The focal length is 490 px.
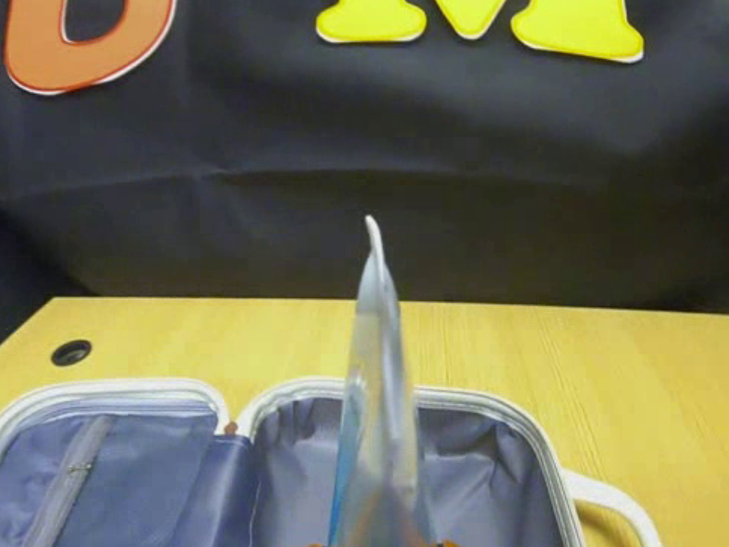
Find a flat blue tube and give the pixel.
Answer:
[378, 448]

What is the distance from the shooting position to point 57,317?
0.538m

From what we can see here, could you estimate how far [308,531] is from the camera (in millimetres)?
258

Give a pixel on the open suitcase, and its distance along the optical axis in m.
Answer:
(92, 523), 0.220 m

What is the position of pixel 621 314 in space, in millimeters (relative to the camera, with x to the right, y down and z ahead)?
(313, 47, 522)

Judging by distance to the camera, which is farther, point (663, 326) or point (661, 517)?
point (663, 326)

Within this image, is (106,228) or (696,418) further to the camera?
(106,228)

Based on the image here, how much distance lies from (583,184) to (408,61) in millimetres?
230

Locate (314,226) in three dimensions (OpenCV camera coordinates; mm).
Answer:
(-55, -58, 516)

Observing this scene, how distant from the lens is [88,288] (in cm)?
57.4

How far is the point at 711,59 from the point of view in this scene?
1.245ft

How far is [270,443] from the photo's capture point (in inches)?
11.85

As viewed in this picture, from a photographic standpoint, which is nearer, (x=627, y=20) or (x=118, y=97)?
(x=627, y=20)

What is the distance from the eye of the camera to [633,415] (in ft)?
1.182

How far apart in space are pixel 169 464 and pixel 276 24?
459 mm

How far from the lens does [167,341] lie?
1.594 ft

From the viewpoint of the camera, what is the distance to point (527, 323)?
0.505 meters

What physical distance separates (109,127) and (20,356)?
0.318 meters

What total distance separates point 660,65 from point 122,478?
640 millimetres
